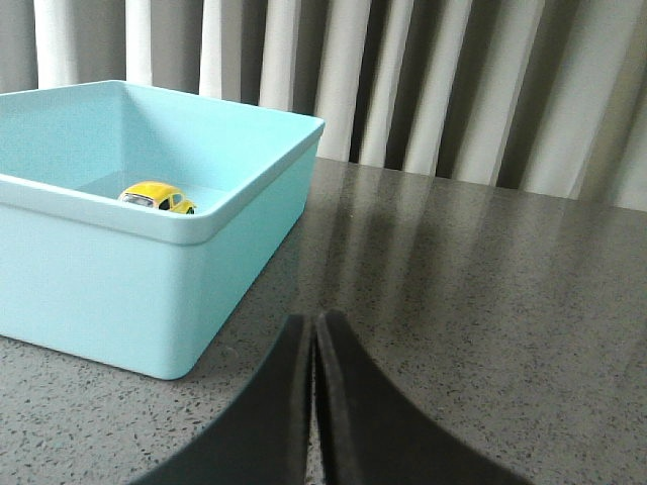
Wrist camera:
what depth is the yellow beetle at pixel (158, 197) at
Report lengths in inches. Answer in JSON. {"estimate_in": 15.9}
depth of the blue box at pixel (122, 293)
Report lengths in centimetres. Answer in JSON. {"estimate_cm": 24.7}
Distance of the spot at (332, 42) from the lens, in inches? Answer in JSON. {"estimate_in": 28.8}
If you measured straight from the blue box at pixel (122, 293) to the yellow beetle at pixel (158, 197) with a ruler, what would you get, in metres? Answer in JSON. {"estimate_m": 0.170}
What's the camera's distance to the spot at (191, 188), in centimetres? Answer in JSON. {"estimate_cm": 55.6}
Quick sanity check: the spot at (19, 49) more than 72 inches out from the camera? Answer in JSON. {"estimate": false}
